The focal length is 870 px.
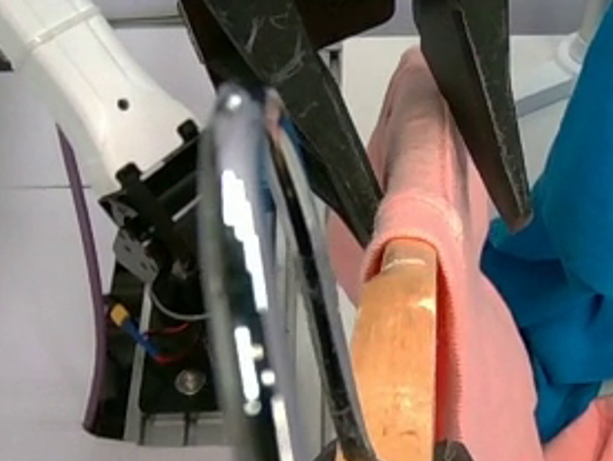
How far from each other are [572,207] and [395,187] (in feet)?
0.724

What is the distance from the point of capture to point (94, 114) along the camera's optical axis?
0.523 m

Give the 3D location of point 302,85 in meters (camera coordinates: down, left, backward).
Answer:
(-0.035, 0.000, -0.221)

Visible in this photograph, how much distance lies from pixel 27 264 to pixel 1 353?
0.079 meters

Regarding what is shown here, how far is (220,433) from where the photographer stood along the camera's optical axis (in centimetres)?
58.9

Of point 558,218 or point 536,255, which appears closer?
point 558,218

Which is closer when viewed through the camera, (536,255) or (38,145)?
(536,255)

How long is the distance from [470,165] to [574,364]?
0.346 m

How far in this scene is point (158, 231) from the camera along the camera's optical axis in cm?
53.6

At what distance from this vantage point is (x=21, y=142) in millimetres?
784

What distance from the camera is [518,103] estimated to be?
0.744 m

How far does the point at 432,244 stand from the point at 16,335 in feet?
1.766

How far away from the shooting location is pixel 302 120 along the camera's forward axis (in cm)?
22.2

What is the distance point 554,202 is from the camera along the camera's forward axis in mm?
417

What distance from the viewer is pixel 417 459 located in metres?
0.117

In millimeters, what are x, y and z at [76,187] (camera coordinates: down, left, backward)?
(-31, 176, -721)

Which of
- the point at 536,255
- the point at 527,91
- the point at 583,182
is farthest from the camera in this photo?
the point at 527,91

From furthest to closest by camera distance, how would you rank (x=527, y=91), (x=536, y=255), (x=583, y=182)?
1. (x=527, y=91)
2. (x=536, y=255)
3. (x=583, y=182)

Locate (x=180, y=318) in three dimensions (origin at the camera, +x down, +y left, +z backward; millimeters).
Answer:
(62, 86, -620)

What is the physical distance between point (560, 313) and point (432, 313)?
0.446 metres

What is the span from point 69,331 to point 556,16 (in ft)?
1.740

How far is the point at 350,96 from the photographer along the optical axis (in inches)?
30.89
